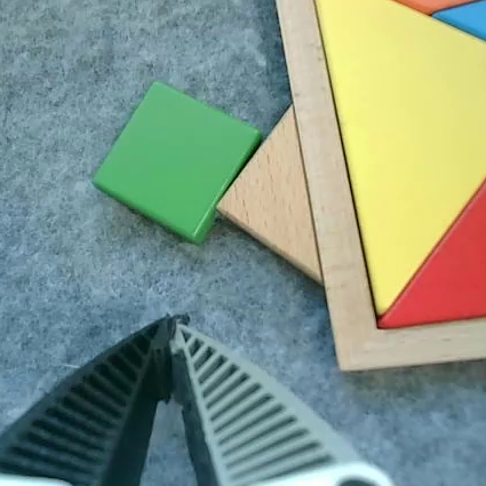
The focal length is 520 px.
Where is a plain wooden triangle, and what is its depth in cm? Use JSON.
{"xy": [277, 199], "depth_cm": 13.7}
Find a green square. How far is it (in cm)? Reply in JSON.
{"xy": [176, 159], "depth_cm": 14.5}
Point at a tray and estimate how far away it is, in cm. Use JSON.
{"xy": [323, 209], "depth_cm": 13.3}
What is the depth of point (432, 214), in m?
0.124
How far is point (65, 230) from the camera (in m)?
0.162
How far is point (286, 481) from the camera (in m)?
0.075
